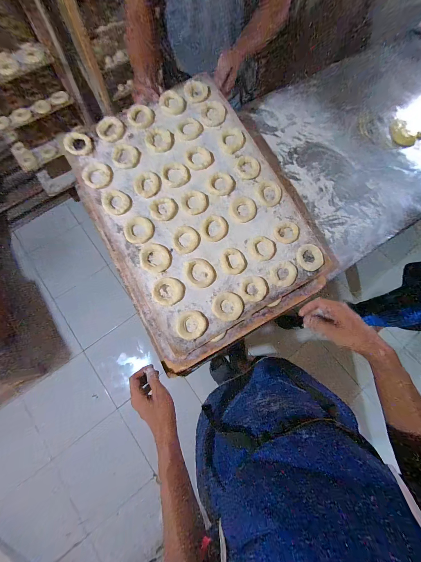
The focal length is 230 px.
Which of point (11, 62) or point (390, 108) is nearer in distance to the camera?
point (390, 108)

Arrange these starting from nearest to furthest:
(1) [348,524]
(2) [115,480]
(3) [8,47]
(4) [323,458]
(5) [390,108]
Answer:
1. (1) [348,524]
2. (4) [323,458]
3. (5) [390,108]
4. (3) [8,47]
5. (2) [115,480]

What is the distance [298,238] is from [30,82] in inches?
57.90

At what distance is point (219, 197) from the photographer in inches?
21.48

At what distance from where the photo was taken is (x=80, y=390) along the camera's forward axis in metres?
1.401

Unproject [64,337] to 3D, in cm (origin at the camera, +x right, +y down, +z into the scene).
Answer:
(-91.9, 35.8, 142.9)

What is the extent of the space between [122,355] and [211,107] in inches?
54.53

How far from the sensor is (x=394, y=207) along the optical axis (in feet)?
2.172

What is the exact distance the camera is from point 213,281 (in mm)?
515

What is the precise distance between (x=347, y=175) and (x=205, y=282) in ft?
1.896

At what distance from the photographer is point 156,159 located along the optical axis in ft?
1.812

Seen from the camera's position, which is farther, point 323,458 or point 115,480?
point 115,480

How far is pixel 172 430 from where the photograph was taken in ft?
1.373

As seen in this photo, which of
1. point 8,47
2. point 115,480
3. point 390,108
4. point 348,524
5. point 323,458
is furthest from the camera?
point 115,480

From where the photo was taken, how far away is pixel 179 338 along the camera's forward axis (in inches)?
19.36

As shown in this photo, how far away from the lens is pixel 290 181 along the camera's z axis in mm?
684

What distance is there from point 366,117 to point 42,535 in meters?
2.467

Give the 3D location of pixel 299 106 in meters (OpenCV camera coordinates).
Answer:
(0.308, -0.604, 0.787)

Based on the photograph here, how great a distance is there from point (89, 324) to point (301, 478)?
1.432 meters

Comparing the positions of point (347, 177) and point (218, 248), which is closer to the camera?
point (218, 248)

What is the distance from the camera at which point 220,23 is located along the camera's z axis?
0.723 meters

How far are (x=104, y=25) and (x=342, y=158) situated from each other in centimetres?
127.6

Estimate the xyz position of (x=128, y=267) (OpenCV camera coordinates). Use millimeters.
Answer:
(-190, -31, 524)
